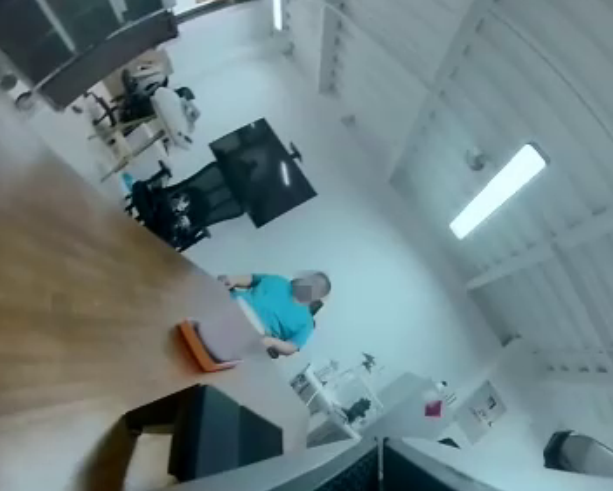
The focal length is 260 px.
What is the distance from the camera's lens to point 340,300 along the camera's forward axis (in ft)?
8.877

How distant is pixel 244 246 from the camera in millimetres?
2976

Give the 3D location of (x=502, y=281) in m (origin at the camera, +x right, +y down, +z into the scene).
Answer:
(1.973, 0.305, 2.159)

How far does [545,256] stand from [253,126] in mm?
3520

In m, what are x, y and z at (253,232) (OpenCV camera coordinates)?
(-0.583, -0.147, 3.023)

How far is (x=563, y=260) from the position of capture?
1.383m

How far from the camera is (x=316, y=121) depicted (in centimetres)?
352.8

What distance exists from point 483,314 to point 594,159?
213.2 centimetres

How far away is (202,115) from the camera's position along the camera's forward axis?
3451 mm

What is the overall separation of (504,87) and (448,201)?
1.301 metres

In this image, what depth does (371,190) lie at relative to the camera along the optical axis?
10.472 ft

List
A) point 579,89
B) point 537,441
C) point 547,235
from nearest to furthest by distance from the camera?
point 579,89 → point 547,235 → point 537,441

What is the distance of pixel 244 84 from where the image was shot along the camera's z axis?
362.2 centimetres

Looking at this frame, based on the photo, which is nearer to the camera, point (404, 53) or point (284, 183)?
point (404, 53)

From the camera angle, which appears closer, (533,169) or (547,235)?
(533,169)

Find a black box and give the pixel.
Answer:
[220,430]

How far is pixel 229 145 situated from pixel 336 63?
67.66 inches

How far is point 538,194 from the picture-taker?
57.17 inches
